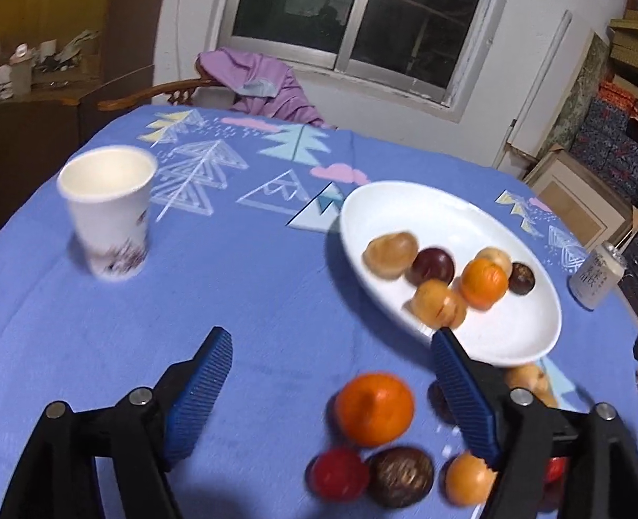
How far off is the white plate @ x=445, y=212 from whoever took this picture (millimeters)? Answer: About 383 mm.
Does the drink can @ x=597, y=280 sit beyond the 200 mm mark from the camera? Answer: Yes.
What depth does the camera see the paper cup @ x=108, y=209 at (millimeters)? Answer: About 170 mm.
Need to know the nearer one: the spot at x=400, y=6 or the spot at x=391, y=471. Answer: The spot at x=391, y=471.
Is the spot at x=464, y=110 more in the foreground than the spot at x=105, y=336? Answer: No.
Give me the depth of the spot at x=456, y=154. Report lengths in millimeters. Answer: About 1407 mm.
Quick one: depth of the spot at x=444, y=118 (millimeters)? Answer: About 1299 mm.
